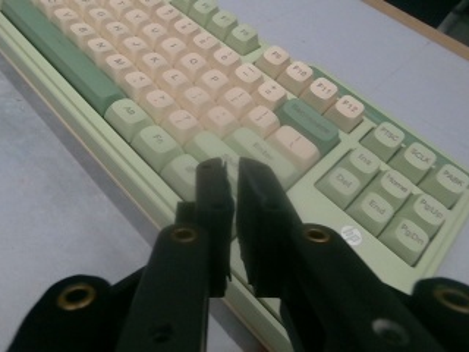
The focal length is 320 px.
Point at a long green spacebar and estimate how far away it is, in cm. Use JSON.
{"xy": [94, 84], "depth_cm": 17.3}
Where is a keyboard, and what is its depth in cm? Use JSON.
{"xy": [159, 77], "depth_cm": 18.6}
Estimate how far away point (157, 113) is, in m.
0.17
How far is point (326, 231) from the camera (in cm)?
7.3
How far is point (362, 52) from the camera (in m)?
0.31
